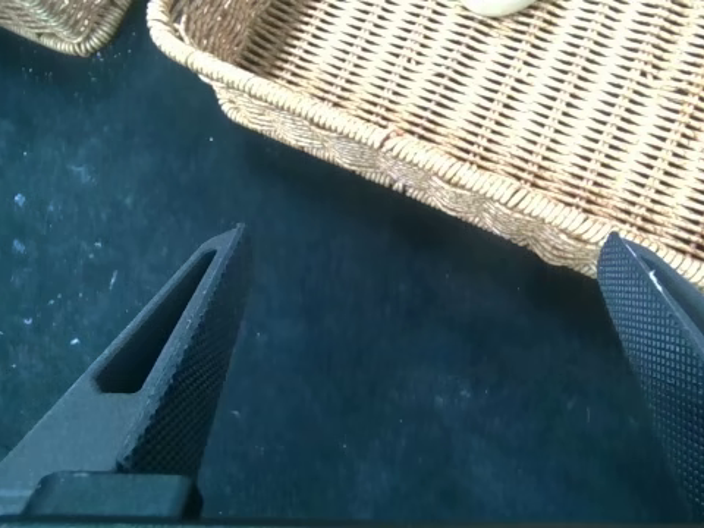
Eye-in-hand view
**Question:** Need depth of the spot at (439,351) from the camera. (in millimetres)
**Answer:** approximately 234 mm

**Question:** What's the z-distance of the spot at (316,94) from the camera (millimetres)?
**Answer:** approximately 269 mm

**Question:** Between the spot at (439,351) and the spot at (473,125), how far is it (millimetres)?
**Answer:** approximately 118 mm

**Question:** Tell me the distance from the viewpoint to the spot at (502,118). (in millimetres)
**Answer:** approximately 243 mm

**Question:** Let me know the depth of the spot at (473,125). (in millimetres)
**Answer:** approximately 246 mm

